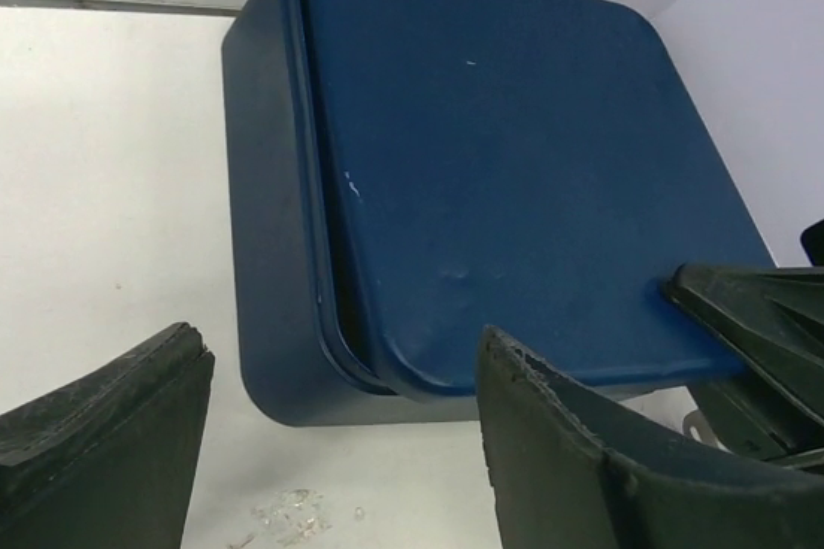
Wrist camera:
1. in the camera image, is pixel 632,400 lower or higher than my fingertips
In the camera image, pixel 632,400 appears lower than the fingertips.
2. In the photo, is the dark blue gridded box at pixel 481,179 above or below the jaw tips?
The dark blue gridded box at pixel 481,179 appears above the jaw tips in the photo.
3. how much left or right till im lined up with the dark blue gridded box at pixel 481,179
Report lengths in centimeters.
It comes to 4.7 cm to the right.
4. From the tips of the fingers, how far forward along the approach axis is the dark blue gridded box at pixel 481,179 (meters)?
Close to 0.082 m.
